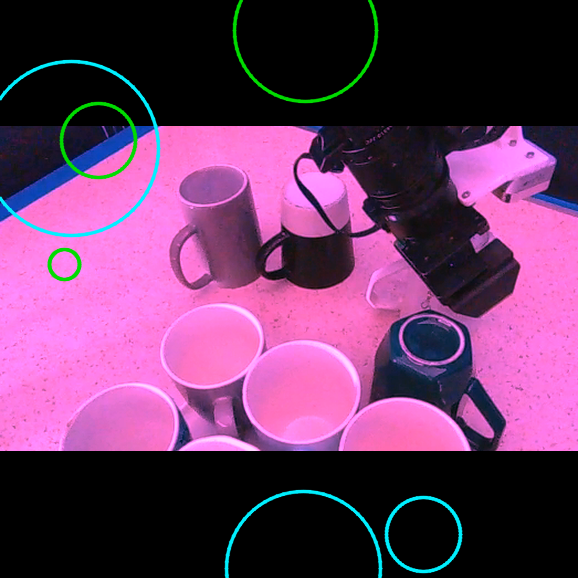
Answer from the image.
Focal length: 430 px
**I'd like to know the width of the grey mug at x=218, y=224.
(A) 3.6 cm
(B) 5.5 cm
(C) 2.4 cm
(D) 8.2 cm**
D

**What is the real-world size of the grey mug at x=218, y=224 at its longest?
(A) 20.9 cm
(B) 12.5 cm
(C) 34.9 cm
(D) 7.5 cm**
B

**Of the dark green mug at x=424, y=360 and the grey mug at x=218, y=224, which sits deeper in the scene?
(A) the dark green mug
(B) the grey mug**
B

